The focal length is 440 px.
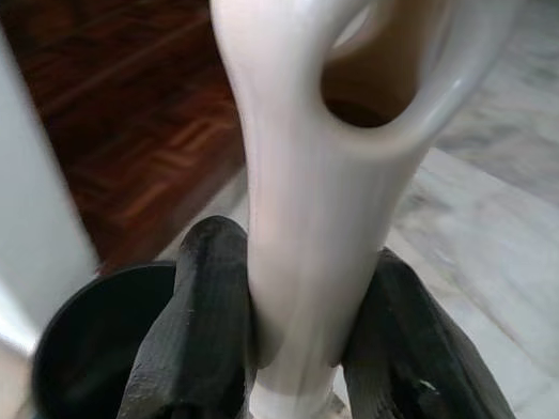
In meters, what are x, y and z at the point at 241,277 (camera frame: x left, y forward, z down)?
(0.006, 0.072, 0.011)

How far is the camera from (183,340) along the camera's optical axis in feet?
0.190

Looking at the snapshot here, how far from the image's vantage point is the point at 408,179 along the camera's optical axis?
0.199 feet

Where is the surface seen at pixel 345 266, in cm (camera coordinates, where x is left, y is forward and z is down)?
(-1.0, 6.4, 0.8)

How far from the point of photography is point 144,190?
88.7 centimetres

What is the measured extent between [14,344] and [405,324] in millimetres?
983

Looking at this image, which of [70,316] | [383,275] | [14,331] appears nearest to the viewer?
[383,275]

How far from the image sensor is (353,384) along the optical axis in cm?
7.8

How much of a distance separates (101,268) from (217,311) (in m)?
0.765

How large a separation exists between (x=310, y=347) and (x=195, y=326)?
26 millimetres

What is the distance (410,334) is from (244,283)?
2.7cm

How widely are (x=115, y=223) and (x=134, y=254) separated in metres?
0.073

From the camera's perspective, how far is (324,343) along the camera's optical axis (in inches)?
3.06

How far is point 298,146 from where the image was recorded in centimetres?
5.5

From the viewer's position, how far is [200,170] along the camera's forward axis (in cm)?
94.7

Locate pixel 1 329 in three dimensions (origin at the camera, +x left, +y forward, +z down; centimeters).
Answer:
(50.4, 75.2, 21.8)

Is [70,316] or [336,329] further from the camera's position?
[70,316]

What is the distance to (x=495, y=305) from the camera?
0.925 m

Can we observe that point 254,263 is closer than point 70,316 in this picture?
Yes

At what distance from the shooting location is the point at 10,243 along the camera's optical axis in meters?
0.563

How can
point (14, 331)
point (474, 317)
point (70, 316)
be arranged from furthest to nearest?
1. point (474, 317)
2. point (14, 331)
3. point (70, 316)

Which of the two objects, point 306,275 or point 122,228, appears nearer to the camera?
point 306,275

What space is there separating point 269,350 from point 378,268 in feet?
0.082
